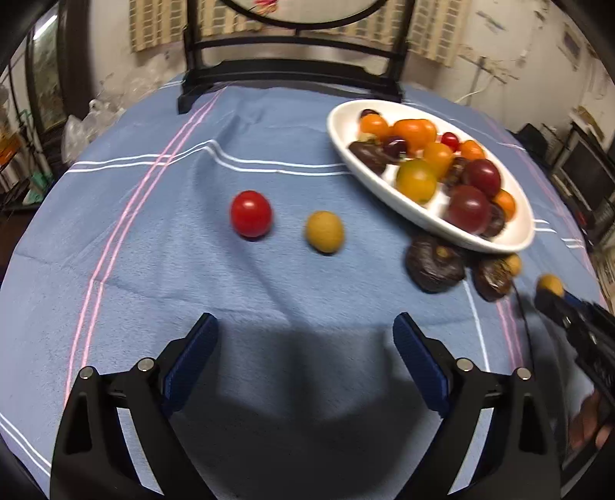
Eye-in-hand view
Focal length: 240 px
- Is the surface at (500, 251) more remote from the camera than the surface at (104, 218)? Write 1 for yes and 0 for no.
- 0
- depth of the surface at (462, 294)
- 14.7 cm
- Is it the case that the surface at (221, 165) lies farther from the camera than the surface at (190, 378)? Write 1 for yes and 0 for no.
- 1
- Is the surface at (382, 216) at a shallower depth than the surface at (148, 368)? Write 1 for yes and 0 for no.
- 0
